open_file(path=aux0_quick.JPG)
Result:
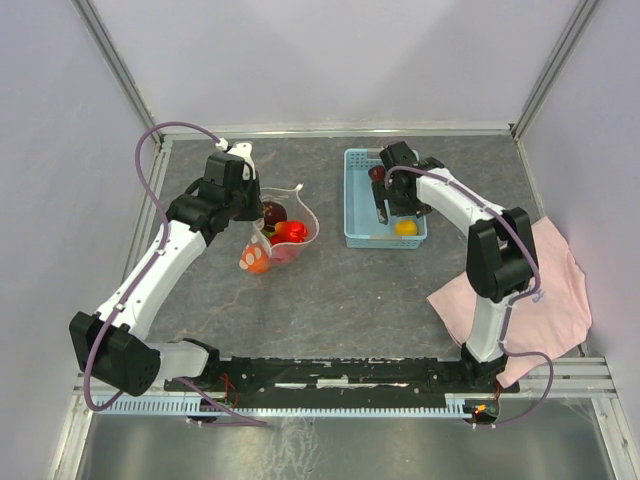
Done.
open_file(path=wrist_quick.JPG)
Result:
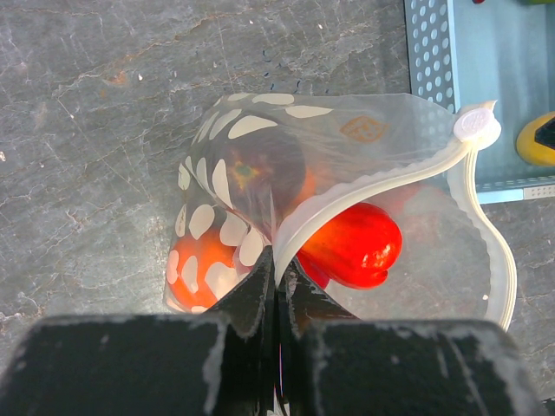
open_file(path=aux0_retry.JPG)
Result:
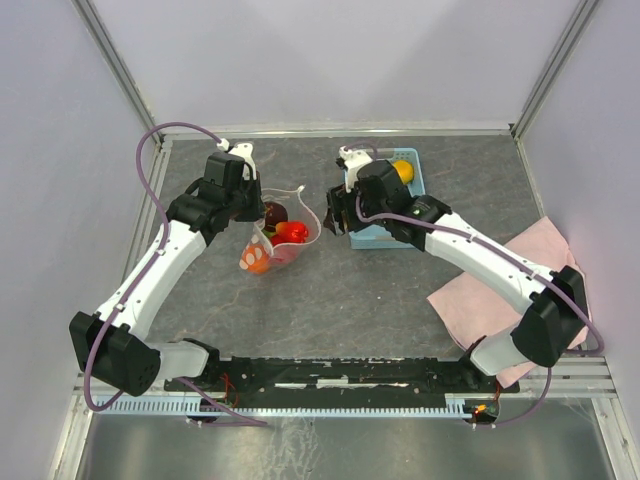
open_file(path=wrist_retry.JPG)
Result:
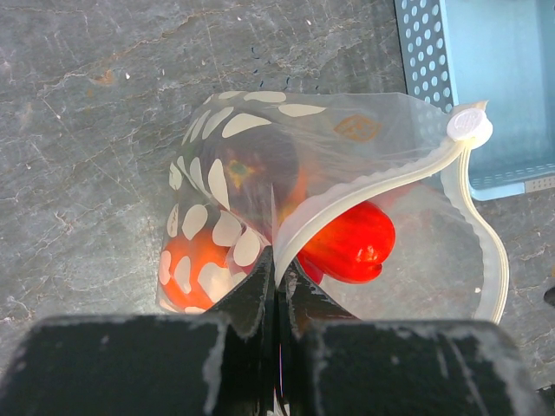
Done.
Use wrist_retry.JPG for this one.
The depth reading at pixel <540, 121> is 41 centimetres.
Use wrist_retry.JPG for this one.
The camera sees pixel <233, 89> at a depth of 34 centimetres.
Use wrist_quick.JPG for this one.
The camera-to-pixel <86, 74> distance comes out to 31 centimetres.
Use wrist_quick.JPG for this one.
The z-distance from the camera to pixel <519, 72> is 40 centimetres.
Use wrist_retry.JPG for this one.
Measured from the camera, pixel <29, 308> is 31 centimetres away.
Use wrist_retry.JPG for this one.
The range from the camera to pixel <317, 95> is 34 centimetres.
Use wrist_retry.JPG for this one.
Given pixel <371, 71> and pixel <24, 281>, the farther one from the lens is pixel <371, 71>.
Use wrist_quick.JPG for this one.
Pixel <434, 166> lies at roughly 13 centimetres from the camera.
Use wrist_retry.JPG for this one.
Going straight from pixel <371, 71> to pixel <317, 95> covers 8 centimetres.
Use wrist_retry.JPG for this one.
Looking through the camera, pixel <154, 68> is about 32 centimetres away.
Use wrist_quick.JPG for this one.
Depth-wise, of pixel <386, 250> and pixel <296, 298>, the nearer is pixel <296, 298>.
